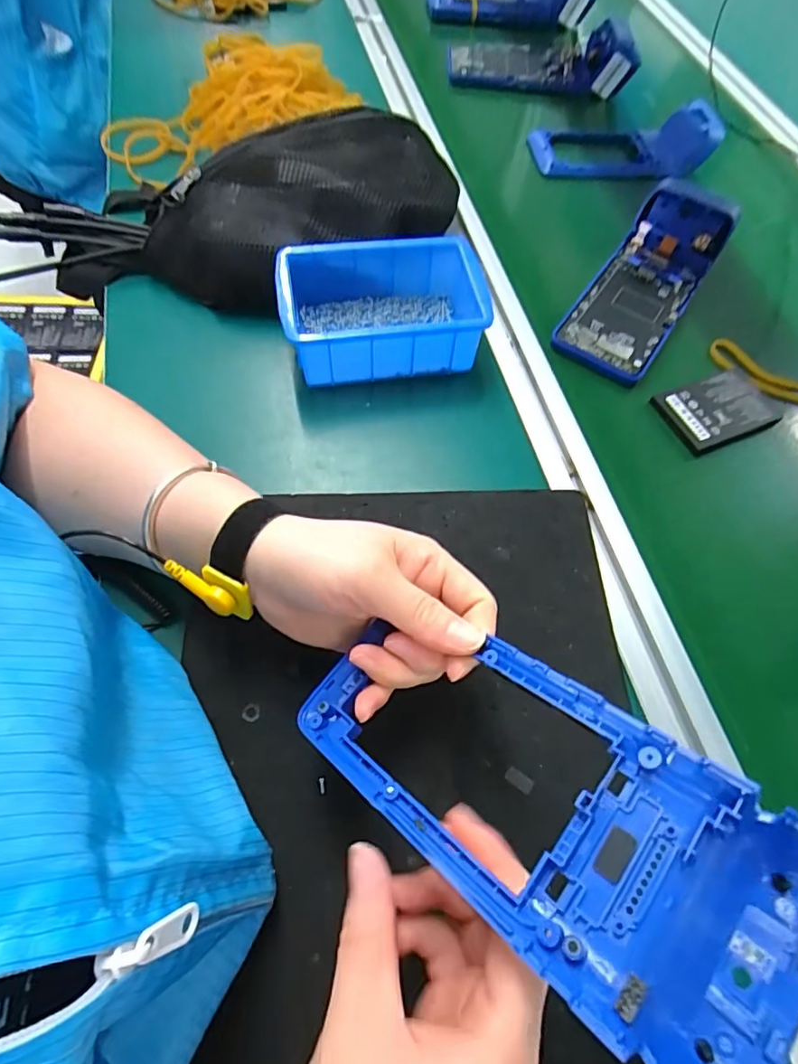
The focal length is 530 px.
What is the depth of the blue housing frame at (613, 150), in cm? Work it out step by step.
Edges: (536, 166), (725, 131)
Real size: about 21.8 cm
Size in pixels = sqrt((725 - 536)^2 + (166 - 131)^2) = 192 px
Depth = focal length * real size / size in pixels = 530 * 21.8 / 192 = 60.2 cm
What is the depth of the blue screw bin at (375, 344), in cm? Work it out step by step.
Edges: (278, 318), (490, 298)
Real size: about 16.5 cm
Size in pixels = sqrt((490 - 278)^2 + (318 - 298)^2) = 213 px
Depth = focal length * real size / size in pixels = 530 * 16.5 / 213 = 41.1 cm
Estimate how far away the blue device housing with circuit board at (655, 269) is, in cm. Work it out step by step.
Edges: (705, 192), (589, 369)
Real size: about 18.6 cm
Size in pixels = sqrt((705 - 589)^2 + (369 - 192)^2) = 212 px
Depth = focal length * real size / size in pixels = 530 * 18.6 / 212 = 46.5 cm
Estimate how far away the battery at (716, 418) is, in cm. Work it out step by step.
Edges: (650, 399), (782, 417)
Real size: about 10.7 cm
Size in pixels = sqrt((782 - 650)^2 + (417 - 399)^2) = 133 px
Depth = focal length * real size / size in pixels = 530 * 10.7 / 133 = 42.6 cm
